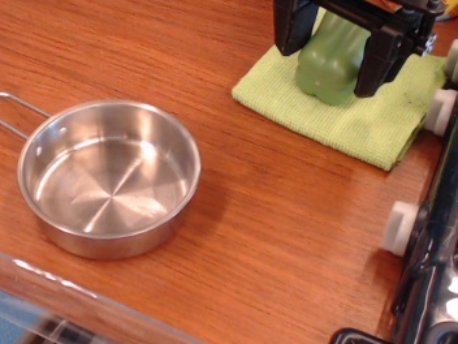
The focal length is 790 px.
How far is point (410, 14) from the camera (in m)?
0.409
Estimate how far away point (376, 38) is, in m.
0.413
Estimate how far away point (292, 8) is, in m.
0.446
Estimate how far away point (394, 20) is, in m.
0.410
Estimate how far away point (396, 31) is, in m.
0.404
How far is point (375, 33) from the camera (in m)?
0.412
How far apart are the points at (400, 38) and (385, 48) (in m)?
0.010
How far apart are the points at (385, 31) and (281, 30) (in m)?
0.071
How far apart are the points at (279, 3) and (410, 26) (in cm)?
7.7
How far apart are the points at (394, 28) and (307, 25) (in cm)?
7.2
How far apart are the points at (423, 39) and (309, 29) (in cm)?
8.4
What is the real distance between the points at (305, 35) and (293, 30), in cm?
1.8
